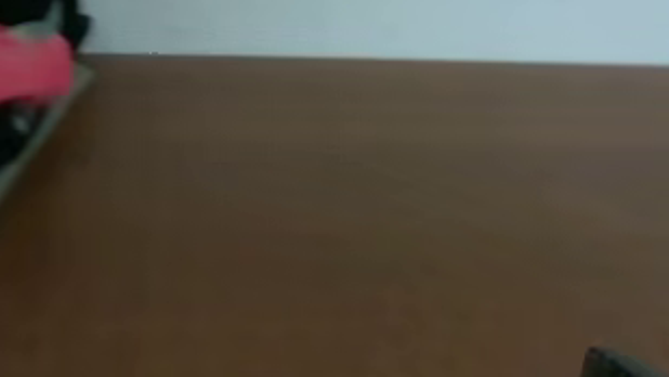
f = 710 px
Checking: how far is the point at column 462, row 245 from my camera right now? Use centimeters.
I'd estimate 42.3 cm.

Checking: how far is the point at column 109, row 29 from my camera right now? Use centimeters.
I'd estimate 60.0 cm.

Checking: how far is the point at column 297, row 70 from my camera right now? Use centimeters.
I'd estimate 61.1 cm.

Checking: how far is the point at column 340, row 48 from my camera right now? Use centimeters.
I'd estimate 64.0 cm.

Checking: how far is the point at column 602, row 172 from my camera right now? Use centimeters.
I'd estimate 50.9 cm.

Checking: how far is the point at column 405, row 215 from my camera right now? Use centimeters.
I'd estimate 44.5 cm.

